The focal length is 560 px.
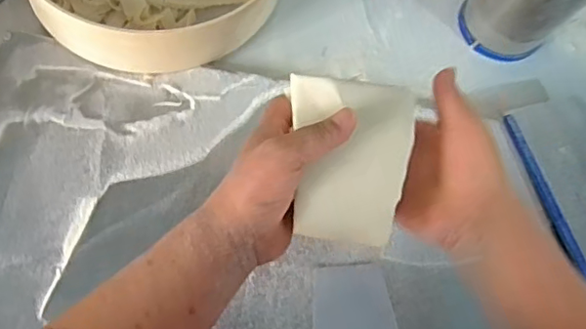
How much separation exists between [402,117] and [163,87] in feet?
0.853

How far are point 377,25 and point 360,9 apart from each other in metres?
0.027

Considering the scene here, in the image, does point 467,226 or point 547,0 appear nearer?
point 467,226

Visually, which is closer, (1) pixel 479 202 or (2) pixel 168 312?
(2) pixel 168 312

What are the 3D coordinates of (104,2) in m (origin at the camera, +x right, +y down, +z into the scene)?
(-0.195, -0.167, 0.547)

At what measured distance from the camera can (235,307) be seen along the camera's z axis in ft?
1.693

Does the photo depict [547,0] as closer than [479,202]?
No

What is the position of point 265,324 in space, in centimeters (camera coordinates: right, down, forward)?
(-2.8, 14.0, 51.7)

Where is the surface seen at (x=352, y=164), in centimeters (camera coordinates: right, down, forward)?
(3.8, -0.1, 39.6)

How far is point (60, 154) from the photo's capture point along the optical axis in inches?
20.61

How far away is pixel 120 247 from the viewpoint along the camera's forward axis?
1.690ft

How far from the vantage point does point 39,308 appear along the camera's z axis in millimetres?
486

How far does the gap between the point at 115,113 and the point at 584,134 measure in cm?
46.9

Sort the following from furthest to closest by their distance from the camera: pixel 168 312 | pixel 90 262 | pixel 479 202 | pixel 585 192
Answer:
1. pixel 585 192
2. pixel 90 262
3. pixel 479 202
4. pixel 168 312

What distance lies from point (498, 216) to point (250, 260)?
0.166m

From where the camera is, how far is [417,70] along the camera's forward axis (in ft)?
2.046

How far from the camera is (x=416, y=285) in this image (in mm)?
546

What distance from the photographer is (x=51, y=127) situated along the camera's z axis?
52.9cm

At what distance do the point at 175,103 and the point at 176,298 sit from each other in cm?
26.9

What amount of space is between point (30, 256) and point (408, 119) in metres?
0.350

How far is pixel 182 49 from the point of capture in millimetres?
556

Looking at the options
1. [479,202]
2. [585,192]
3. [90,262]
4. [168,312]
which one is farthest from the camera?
[585,192]

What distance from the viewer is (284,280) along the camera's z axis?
0.529 meters
